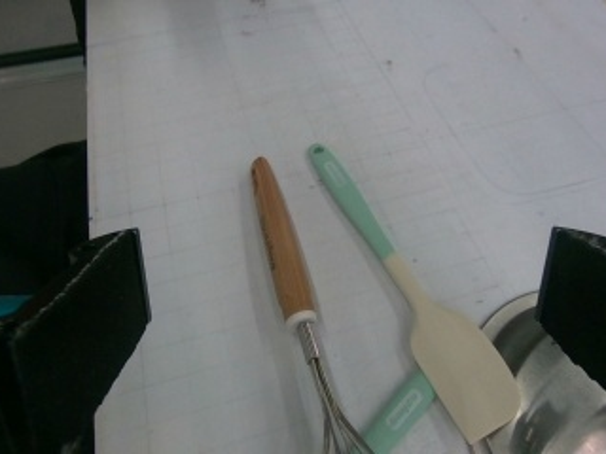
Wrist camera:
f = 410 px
Operator: In this photo, which way should my eyes move to go from the whisk at (281, 227) to the spatula at (457, 356), right or left?
Robot: right
Operator: Suppose a hand passes sideways just in front of the lens, blocking the spatula at (457, 356) later than the whisk at (281, 227). From which side, left or right, did it enter?
Robot: left
